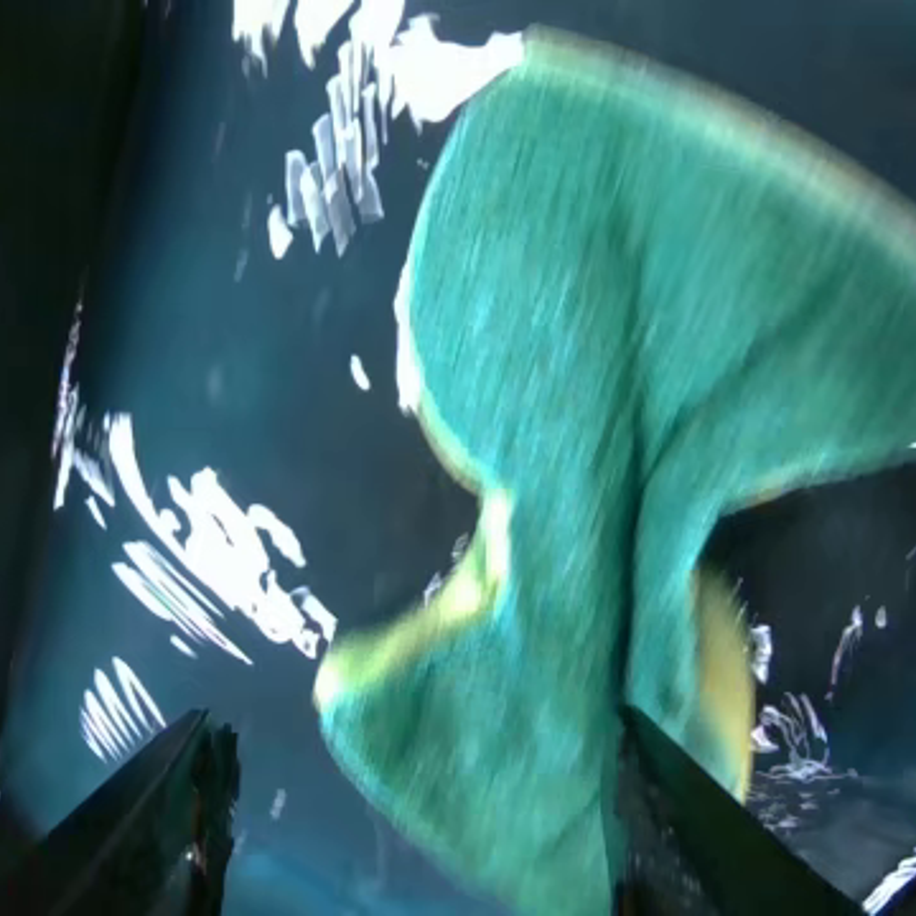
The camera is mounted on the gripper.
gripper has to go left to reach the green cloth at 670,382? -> No
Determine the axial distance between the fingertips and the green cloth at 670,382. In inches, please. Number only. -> 0.6
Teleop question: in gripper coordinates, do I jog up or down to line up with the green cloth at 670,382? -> up
